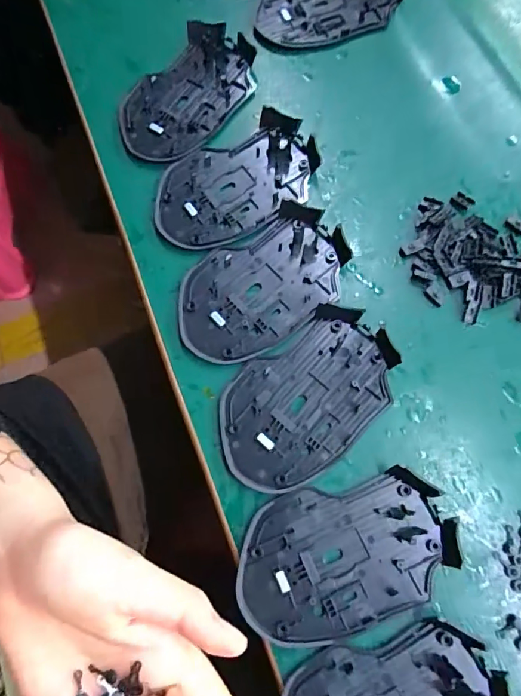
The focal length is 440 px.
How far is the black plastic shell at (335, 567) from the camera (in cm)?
23.2
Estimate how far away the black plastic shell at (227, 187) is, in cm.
29.8
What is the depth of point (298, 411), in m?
0.254
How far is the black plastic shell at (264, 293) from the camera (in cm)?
27.8
